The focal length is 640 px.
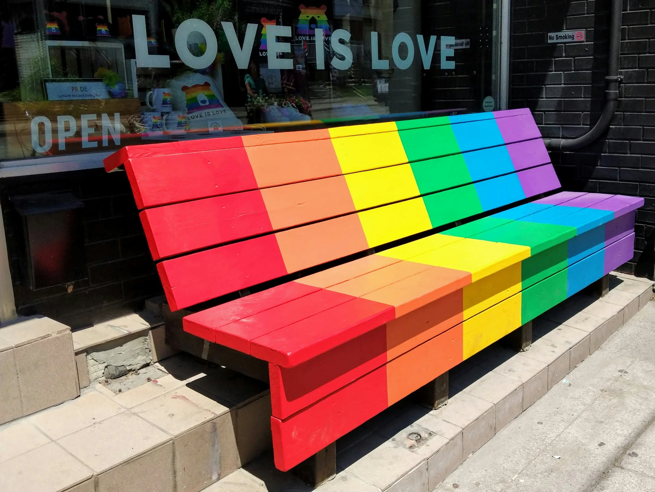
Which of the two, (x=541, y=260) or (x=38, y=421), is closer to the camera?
(x=38, y=421)

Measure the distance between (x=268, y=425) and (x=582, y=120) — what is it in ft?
12.1

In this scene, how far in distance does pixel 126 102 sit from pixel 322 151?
107cm

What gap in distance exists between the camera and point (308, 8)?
14.0ft

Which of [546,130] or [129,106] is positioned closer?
[129,106]

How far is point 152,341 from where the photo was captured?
3084mm

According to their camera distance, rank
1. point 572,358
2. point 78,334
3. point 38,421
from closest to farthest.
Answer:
point 38,421, point 78,334, point 572,358

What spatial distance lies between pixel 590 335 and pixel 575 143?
1806mm

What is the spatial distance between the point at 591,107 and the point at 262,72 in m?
2.63

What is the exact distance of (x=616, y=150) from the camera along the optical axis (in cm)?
486

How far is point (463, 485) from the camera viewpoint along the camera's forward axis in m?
2.71

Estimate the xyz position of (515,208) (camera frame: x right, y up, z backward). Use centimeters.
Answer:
(128, 25, -439)

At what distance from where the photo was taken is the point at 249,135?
3.11 m

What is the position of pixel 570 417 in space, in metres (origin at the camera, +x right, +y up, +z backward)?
(1.23, -0.86, -3.24)

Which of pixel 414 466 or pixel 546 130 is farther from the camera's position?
pixel 546 130

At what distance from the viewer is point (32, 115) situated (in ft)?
10.0

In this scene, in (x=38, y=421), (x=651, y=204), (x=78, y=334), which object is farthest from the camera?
(x=651, y=204)

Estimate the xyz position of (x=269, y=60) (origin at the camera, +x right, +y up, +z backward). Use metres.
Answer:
(-0.37, 1.17, -4.05)

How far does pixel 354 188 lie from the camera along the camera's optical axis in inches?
134

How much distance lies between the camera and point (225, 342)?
2354 millimetres

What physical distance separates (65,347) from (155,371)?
1.54ft

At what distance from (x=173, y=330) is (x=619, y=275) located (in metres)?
3.55

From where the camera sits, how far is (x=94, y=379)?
2.88m
